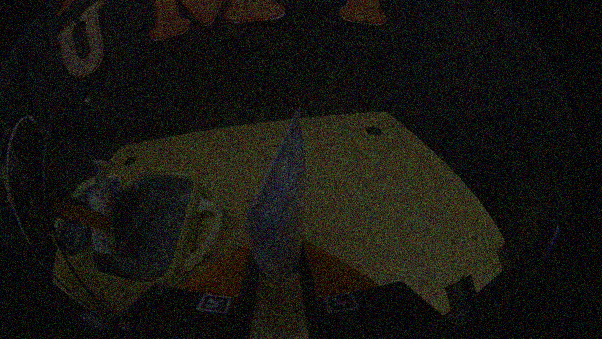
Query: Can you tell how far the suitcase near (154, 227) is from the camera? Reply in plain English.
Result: From where the picture was taken, the suitcase near (154, 227) is about 32.3 cm away.
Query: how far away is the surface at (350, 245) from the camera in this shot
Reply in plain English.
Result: The distance from the camera to the surface at (350, 245) is 32.8 cm.
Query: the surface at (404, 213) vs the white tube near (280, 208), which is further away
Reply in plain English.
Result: As for the surface at (404, 213) and the white tube near (280, 208), the farther away is the surface at (404, 213).
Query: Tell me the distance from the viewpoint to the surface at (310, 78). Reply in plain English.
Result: The camera is separated from the surface at (310, 78) by 54.4 cm.
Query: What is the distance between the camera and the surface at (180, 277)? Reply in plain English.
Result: From the lens, the surface at (180, 277) is about 23.6 cm away.
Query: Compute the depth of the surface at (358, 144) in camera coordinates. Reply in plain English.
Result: Seen from the camera, the surface at (358, 144) lies at a depth of 56.0 cm.
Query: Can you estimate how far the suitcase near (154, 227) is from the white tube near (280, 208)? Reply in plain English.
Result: The suitcase near (154, 227) lies at a distance from the white tube near (280, 208) of about 39.2 cm.
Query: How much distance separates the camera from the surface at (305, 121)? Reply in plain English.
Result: The surface at (305, 121) sits 66.0 cm from the camera.
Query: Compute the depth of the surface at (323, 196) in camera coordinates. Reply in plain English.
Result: Looking through the camera, the surface at (323, 196) is about 42.2 cm away.
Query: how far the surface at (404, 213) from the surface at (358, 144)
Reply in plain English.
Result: The segment joining the surface at (404, 213) and the surface at (358, 144) has a length of 27.0 cm.
